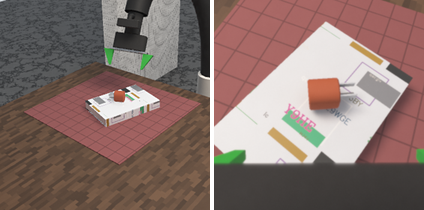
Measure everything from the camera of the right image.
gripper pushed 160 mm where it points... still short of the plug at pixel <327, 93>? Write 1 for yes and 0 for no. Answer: 0
